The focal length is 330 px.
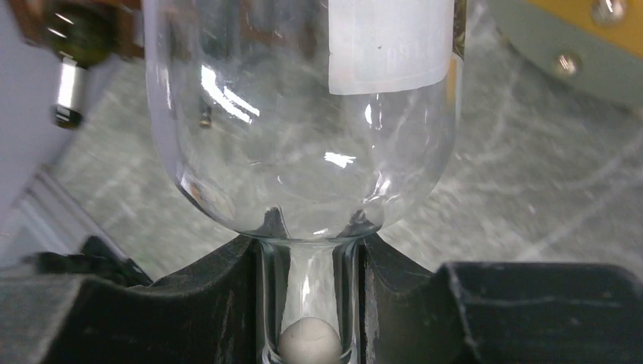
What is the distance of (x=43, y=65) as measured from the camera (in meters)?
0.516

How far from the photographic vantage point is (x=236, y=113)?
0.282 feet

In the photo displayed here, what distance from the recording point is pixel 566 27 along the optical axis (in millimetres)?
284

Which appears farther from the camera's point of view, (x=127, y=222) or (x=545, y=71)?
(x=127, y=222)

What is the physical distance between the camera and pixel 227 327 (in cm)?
7.3

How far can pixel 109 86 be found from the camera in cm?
58.3

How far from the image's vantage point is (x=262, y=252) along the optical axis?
106 mm

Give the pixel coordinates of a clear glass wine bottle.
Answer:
(303, 114)

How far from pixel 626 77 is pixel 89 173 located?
0.721 metres

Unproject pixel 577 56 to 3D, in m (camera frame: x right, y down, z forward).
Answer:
(0.229, -0.114, 0.298)

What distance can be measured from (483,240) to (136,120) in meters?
0.548

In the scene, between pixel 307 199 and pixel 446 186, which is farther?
pixel 446 186

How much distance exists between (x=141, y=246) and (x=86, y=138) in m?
0.241

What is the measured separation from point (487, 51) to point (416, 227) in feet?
0.747

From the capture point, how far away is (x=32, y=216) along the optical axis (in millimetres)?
570

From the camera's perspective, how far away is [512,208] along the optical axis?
0.350 m

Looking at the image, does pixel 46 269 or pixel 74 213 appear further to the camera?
pixel 74 213

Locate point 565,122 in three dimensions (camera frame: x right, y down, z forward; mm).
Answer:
(257, -63, 351)
